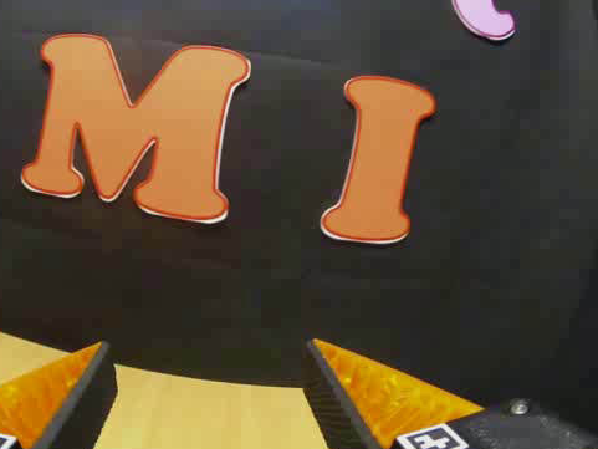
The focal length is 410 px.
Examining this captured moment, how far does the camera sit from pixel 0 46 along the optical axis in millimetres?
523

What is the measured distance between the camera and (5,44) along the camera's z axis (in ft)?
1.720

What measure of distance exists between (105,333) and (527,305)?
2.928ft

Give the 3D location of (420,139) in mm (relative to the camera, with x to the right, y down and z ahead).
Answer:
(218, -157, 666)

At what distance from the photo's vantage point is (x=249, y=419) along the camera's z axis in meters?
0.652

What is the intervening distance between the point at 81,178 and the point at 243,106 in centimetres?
30.4

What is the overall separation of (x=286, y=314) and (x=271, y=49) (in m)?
0.517

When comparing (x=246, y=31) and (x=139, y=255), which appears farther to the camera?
(x=139, y=255)

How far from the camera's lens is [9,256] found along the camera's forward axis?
0.613 m

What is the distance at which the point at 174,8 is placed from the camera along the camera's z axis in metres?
0.563

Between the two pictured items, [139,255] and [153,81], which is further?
[139,255]

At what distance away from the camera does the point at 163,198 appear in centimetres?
61.8

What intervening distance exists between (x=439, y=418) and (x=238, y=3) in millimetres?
691

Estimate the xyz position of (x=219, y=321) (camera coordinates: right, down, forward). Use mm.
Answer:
(-136, 202, 702)

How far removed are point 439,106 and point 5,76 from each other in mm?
796

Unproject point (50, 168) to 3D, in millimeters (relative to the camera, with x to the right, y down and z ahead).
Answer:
(-418, -99, 581)

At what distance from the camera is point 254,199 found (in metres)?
0.642

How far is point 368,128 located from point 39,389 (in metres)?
0.628

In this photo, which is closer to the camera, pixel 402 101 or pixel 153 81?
pixel 153 81

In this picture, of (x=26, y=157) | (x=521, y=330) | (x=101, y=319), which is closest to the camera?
(x=26, y=157)

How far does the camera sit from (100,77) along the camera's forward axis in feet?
1.843

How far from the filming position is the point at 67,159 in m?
0.582

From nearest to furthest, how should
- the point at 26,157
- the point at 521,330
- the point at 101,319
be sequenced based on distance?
the point at 26,157 < the point at 101,319 < the point at 521,330
